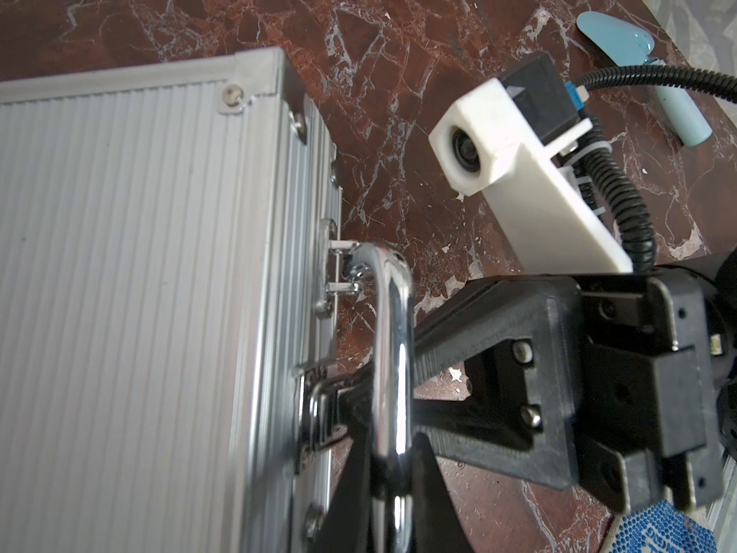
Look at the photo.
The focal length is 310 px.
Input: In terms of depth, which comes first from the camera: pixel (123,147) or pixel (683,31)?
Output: pixel (123,147)
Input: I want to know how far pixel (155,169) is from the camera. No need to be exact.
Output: about 9 cm
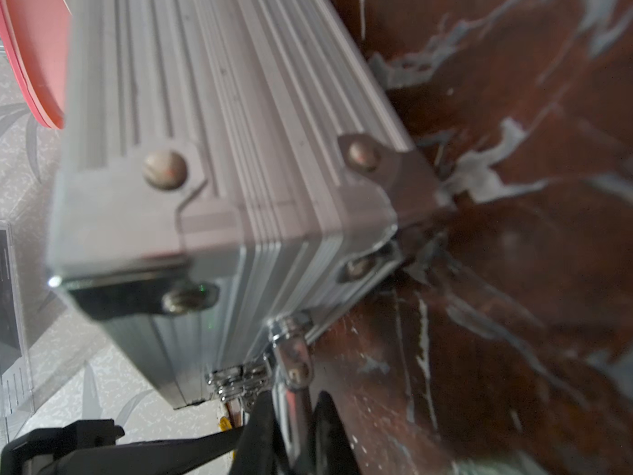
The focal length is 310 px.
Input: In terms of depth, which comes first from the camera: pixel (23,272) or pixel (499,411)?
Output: pixel (499,411)
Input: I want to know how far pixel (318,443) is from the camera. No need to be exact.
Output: about 8 cm
